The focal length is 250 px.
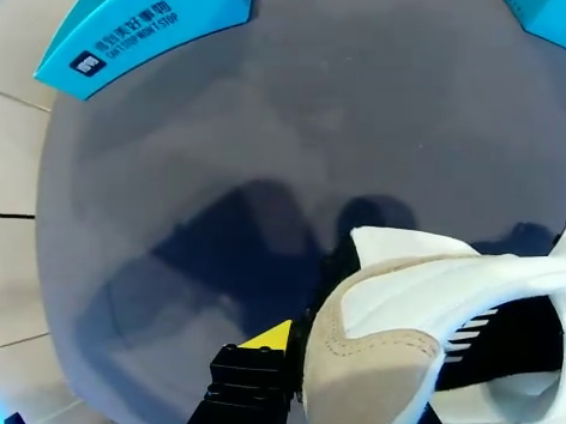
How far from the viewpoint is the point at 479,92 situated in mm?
190

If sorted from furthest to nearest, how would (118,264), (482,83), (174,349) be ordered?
1. (118,264)
2. (174,349)
3. (482,83)

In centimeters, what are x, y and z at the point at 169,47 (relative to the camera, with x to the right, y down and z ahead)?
(-17.4, -24.1, 28.8)

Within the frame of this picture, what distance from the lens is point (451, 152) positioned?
7.73 inches

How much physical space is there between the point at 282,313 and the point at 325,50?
0.906ft

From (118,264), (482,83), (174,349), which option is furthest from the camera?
(118,264)

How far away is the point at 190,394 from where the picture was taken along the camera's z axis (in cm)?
24.7

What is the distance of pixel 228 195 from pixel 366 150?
138 mm

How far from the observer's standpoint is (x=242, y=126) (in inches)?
9.84

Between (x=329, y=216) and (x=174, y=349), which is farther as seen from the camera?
(x=174, y=349)

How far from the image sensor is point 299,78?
0.239 metres

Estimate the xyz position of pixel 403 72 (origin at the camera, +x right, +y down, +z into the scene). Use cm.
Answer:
(11.9, -14.8, 21.3)

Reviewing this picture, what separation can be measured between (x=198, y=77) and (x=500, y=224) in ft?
1.233

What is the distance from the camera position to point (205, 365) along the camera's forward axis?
243 millimetres

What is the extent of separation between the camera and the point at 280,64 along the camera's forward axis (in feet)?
0.809

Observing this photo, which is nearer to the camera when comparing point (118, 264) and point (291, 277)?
point (291, 277)

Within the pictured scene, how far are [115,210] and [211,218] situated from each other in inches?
6.42

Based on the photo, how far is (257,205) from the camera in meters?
0.239

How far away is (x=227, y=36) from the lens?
0.886 feet

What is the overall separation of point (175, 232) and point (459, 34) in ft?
1.359

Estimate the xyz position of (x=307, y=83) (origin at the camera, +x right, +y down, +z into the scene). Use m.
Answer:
(0.022, -0.133, 0.237)

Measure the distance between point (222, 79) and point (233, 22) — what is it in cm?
9.6
